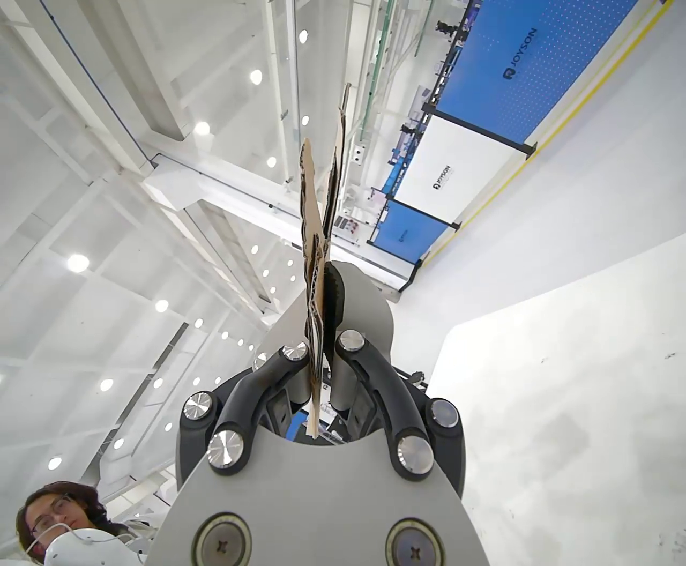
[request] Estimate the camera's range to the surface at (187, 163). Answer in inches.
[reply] Approx. 121.8 in
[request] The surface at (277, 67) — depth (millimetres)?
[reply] Approx. 3868 mm
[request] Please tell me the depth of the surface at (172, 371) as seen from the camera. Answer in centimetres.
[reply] Approx. 495.0 cm
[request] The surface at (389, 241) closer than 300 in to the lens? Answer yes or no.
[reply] Yes
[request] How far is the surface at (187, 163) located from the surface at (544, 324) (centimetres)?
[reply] Approx. 370.5 cm
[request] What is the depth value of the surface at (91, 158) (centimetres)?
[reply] Approx. 266.3 cm
